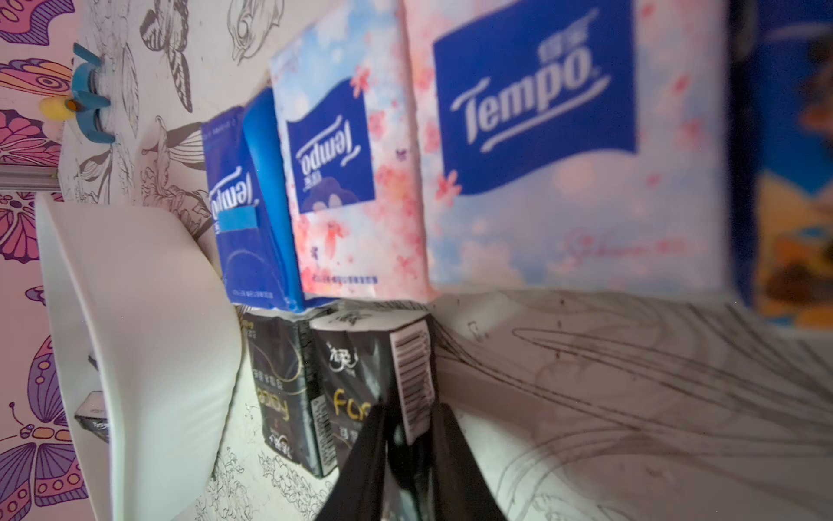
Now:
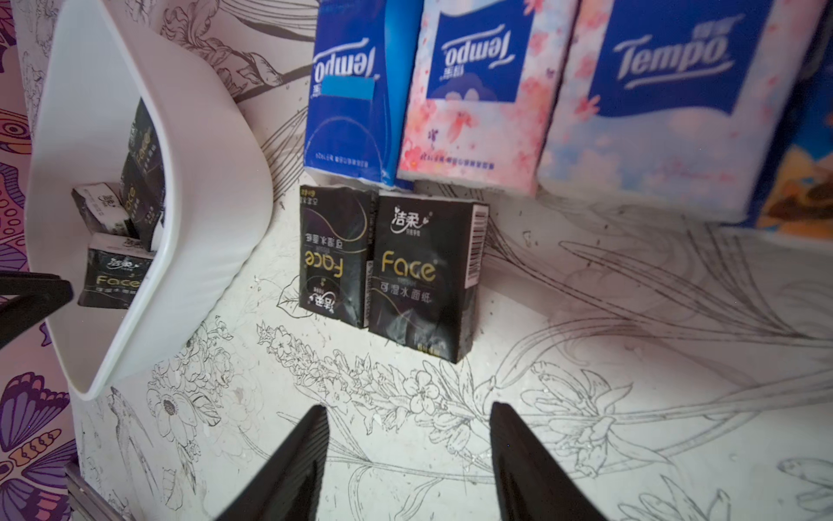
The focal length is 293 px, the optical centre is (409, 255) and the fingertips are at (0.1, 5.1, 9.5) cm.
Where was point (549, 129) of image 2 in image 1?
[423, 219]
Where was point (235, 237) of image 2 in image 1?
[207, 377]
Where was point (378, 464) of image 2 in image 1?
out of view
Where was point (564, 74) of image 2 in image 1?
[419, 150]
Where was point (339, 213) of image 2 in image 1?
[275, 348]
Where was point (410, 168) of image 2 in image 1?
[309, 291]
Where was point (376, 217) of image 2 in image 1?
[313, 349]
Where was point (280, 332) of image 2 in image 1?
[277, 463]
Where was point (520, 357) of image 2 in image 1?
[515, 488]
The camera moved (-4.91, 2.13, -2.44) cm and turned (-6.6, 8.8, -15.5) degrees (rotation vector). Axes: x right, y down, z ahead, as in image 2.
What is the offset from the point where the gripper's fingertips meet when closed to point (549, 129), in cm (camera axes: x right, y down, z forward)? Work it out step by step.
Match in image 1: (423, 219)
Lens distortion: small
With the camera's turn undone = (423, 219) rotated by (6.6, -8.8, 15.5) degrees = (392, 183)
Disparity in x = 392 - 549 = -157 px
Pixels from centre = 392 - 409 = -17 px
Depth = (focal length · move right - pixels from centre · move ahead) / disparity = (293 · (-4.91) - (-17) · (-2.44)) / (-157) = (-1438.63 - 41.48) / (-157) = -1480.11 / (-157) = 9.4 cm
Right of the camera ≈ 4.5 cm
Down from the camera ≈ -3.8 cm
From the fingertips = (right, down, depth) - fingertips = (4.5, -3.8, 9.4) - (0.1, 5.1, 9.5) = (4.4, -8.9, -0.1) cm
Between the fingers? no
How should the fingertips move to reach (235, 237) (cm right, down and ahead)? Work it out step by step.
Match in image 1: (207, 377)
Lens distortion: small
With the camera's turn undone = (207, 377) rotated by (6.6, -8.8, 15.5) degrees = (116, 283)
Disparity in x = 116 - 235 = -119 px
Pixels from centre = 116 - 409 = -293 px
Depth = (focal length · move right - pixels from centre · move ahead) / disparity = (293 · (-4.91) - (-293) · (-2.44)) / (-119) = (-1438.63 - 714.92) / (-119) = -2153.55 / (-119) = 18.1 cm
Right of the camera = (x - centre x) · depth / focal length = (235 - 409) · 18.1 / 293 = -10.7 cm
Down from the camera = (y - centre y) · depth / focal length = (237 - 255) · 18.1 / 293 = -1.1 cm
From the fingertips = (right, down, depth) - fingertips = (-10.7, -1.1, 18.1) - (0.1, 5.1, 9.5) = (-10.8, -6.2, 8.6) cm
Between the fingers? no
